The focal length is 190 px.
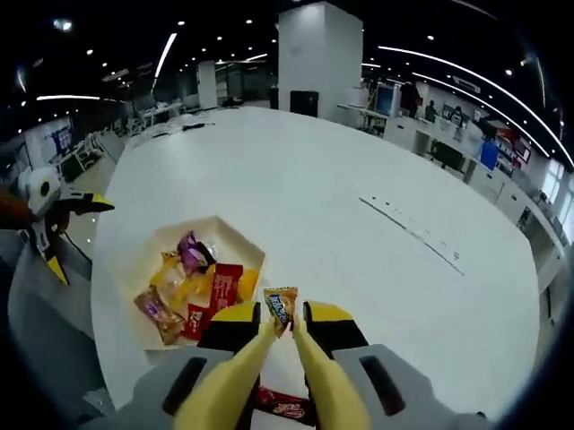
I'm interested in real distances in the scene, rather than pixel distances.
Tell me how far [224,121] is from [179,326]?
118.0 centimetres

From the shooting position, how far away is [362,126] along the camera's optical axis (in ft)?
9.361

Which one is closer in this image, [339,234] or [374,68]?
[339,234]

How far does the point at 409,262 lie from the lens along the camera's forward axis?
26.2 centimetres

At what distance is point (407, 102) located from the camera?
2.712m

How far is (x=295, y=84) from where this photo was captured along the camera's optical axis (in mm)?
2441

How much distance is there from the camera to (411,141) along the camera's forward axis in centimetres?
164.3

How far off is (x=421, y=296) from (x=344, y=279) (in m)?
0.132

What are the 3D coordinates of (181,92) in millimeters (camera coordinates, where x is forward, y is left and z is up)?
(4172, 3093, 3858)

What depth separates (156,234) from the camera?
263 mm

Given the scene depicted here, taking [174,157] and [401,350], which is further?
[174,157]

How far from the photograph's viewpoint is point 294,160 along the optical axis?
54.1 centimetres

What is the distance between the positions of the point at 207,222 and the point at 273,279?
140 mm

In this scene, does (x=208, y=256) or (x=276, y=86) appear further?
(x=276, y=86)

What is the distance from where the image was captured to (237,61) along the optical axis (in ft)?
13.925

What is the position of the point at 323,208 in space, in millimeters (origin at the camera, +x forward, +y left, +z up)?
(369, -78, 23)

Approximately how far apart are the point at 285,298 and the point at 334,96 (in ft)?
9.877

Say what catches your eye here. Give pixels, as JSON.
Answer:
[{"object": "wrapped snack", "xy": [282, 306]}]
